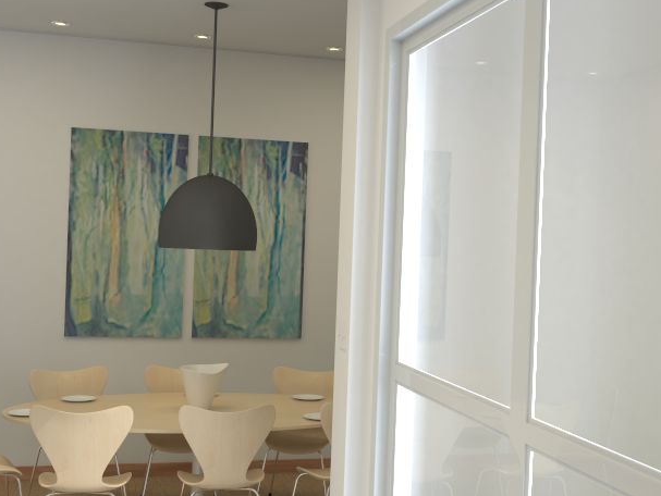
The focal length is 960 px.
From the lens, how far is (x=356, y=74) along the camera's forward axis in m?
4.30

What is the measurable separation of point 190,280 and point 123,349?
0.70 m

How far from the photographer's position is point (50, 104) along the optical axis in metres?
6.97

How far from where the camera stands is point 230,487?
5.15 metres

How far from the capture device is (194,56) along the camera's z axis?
7.20 meters

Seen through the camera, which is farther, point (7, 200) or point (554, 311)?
point (7, 200)

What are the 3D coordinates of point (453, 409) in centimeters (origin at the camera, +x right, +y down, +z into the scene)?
(44, 58, 342)

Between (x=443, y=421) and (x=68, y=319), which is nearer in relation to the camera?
(x=443, y=421)

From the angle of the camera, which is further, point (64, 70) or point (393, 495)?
point (64, 70)

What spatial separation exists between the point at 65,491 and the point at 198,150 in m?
2.98

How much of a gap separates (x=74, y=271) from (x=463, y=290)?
169 inches

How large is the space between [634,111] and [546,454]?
1.00 metres

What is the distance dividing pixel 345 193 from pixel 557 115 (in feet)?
5.90

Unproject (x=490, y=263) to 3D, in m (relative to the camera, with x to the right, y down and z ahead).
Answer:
(0.53, 0.05, 3.15)

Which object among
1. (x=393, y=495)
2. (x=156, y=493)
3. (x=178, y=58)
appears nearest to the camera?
(x=393, y=495)

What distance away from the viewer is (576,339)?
2.56 m

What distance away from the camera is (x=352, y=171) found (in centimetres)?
432

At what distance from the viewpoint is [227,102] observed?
23.8 ft

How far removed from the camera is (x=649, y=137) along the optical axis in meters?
2.25

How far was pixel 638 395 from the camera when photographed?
226cm

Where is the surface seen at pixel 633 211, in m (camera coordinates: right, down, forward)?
(0.73, -0.09, 2.31)

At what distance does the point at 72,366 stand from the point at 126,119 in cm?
183

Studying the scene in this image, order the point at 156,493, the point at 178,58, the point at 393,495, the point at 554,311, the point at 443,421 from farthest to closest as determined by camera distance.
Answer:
the point at 178,58 > the point at 156,493 > the point at 393,495 > the point at 443,421 > the point at 554,311
